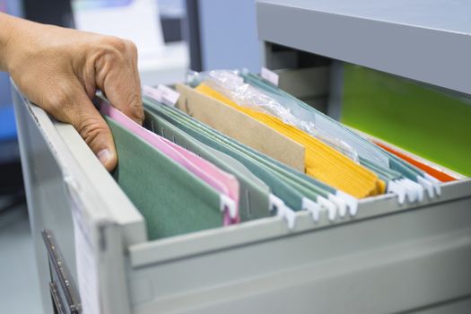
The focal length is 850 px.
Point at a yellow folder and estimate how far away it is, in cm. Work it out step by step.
Position in the image: (316, 153)
Edge pixels: (201, 83), (380, 193)
Size in the image = sqrt((380 - 201)^2 + (193 - 83)^2) = 210 px
True size ≈ 26.6 cm
Depth = focal length * true size / size in the image = 850 * 26.6 / 210 = 107.7 cm
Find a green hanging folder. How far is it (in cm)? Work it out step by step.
Position in the image: (252, 161)
Edge pixels: (144, 100), (353, 211)
Size in the image = sqrt((353 - 144)^2 + (211 - 100)^2) = 237 px
True size ≈ 29.3 cm
Depth = focal length * true size / size in the image = 850 * 29.3 / 237 = 105.1 cm
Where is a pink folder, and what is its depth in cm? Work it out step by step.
Position in the image: (184, 161)
Edge pixels: (101, 100), (238, 200)
Size in the image = sqrt((238 - 101)^2 + (200 - 100)^2) = 170 px
True size ≈ 20.2 cm
Depth = focal length * true size / size in the image = 850 * 20.2 / 170 = 101.0 cm
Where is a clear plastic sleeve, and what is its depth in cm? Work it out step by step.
Position in the image: (264, 104)
Edge pixels: (188, 72), (357, 154)
Size in the image = sqrt((357 - 188)^2 + (154 - 72)^2) = 188 px
True size ≈ 30.8 cm
Depth = focal length * true size / size in the image = 850 * 30.8 / 188 = 139.3 cm
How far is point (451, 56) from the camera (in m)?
1.021
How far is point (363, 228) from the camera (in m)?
0.974
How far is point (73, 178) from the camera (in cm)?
96.4
